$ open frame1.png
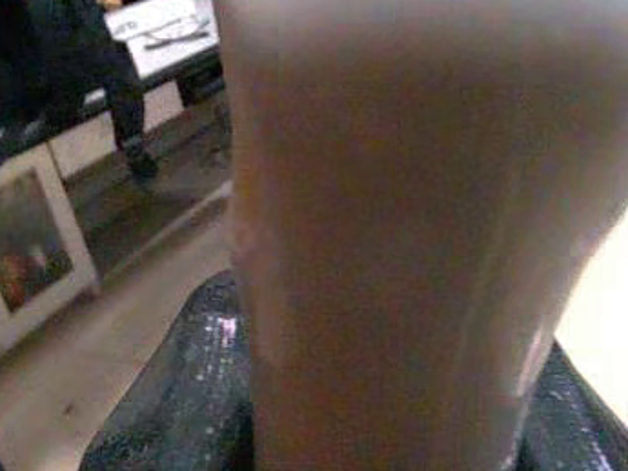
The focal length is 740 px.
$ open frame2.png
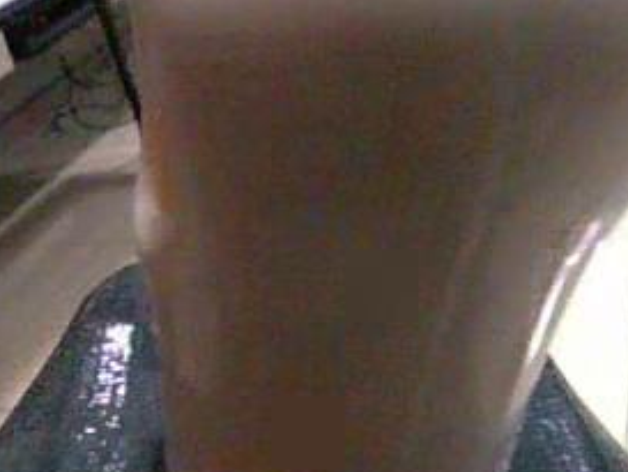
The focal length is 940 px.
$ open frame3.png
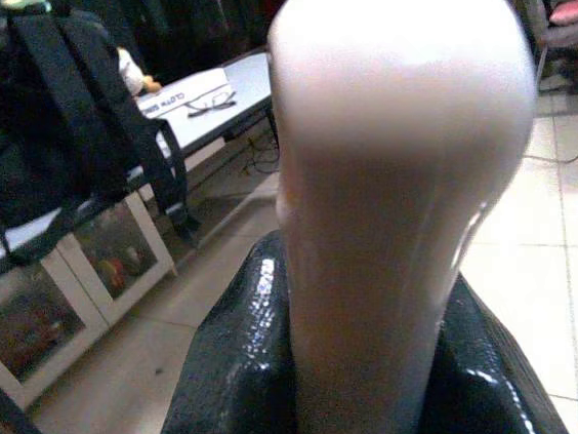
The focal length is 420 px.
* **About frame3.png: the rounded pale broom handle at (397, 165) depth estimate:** 6 centimetres
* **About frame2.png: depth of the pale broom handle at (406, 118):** 6 centimetres
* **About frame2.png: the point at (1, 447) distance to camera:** 7 centimetres
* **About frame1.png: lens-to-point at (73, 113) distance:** 93 centimetres
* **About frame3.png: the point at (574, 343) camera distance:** 88 centimetres
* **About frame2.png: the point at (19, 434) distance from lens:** 7 centimetres
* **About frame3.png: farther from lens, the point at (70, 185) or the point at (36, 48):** the point at (70, 185)
